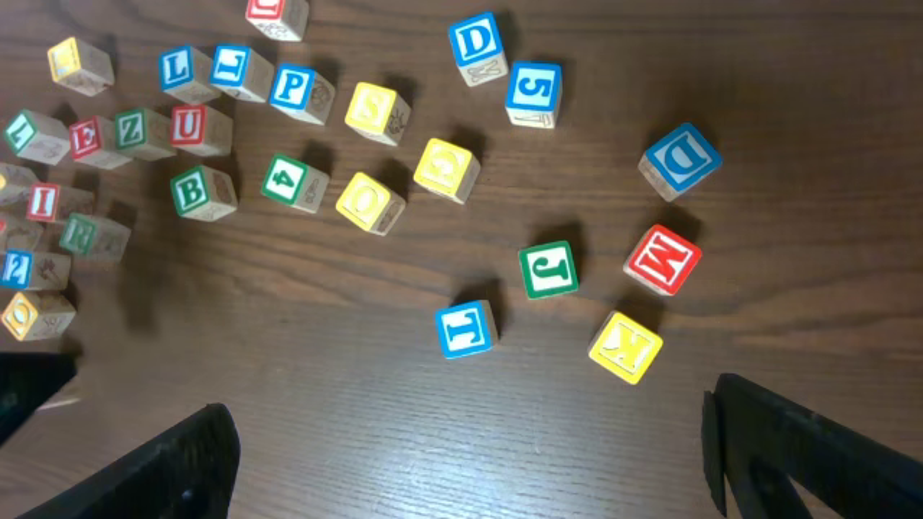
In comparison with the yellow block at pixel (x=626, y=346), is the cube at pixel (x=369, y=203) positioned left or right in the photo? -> left
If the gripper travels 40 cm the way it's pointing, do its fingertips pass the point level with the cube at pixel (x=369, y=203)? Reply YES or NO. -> YES.
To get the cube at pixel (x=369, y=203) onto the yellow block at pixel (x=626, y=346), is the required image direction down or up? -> down
